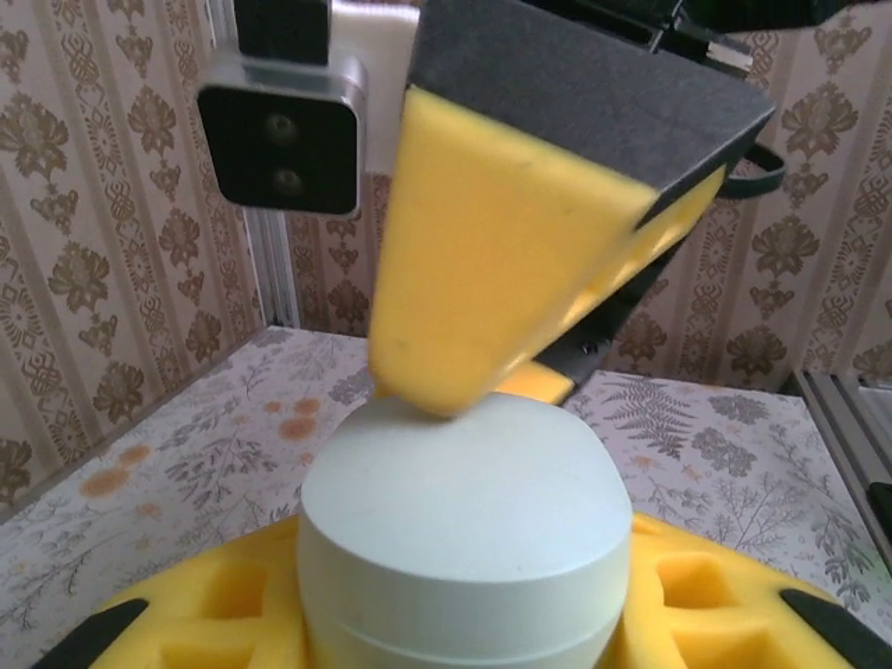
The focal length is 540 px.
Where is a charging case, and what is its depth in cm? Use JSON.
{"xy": [466, 540], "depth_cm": 5.3}
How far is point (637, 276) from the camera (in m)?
0.138
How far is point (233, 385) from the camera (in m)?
0.659
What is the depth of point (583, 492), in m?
0.063
